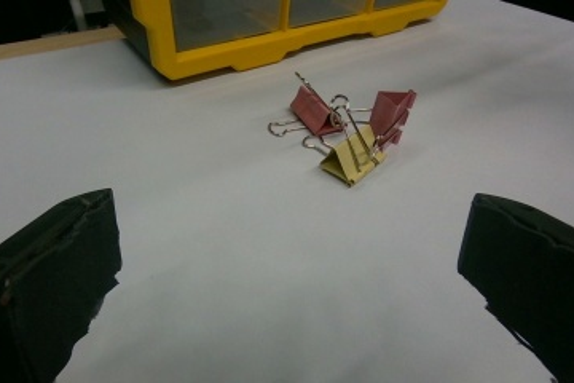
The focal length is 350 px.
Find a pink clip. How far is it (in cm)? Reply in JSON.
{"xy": [394, 102], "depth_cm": 23.6}
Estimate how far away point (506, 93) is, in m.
0.329
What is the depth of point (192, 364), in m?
0.145
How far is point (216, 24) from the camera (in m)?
0.306
